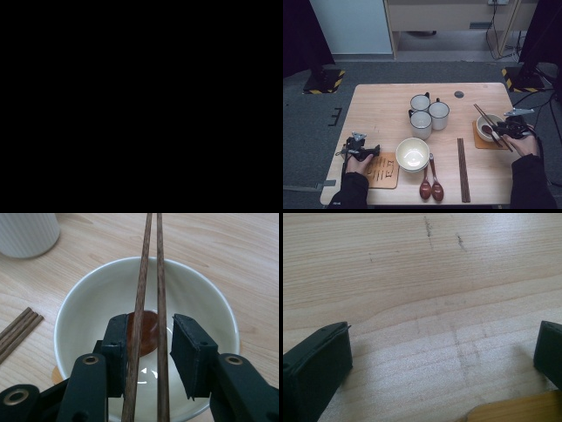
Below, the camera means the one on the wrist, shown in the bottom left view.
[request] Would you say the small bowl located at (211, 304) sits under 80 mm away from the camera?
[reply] No
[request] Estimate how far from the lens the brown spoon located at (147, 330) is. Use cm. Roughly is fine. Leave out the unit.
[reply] 17
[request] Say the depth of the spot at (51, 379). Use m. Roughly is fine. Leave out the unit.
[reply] 0.17
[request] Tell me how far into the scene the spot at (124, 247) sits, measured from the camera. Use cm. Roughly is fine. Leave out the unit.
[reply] 25
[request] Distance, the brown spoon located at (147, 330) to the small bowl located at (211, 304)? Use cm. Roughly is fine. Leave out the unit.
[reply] 6
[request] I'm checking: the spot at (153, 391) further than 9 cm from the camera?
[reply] Yes
